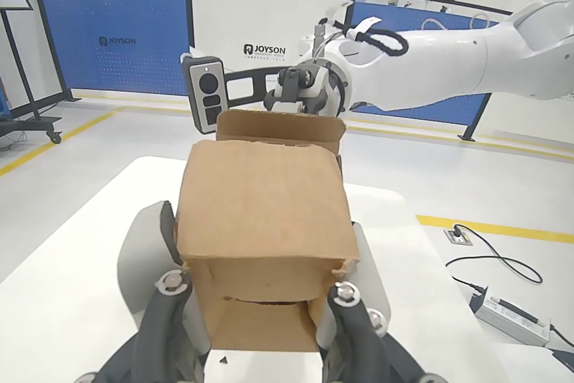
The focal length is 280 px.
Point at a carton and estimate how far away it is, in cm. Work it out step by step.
Position in the image: (265, 236)
Edge pixels: (176, 228), (354, 232)
Span in the image = √((354 − 176)² + (232 − 228)²) = 178 px
True span ≈ 6.7 cm
Distance = focal length × true span ÷ span in the image = 280 × 6.7 ÷ 178 = 10.5 cm
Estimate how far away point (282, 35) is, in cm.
244.5
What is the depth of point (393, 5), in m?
2.30
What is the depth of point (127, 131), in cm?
238.1
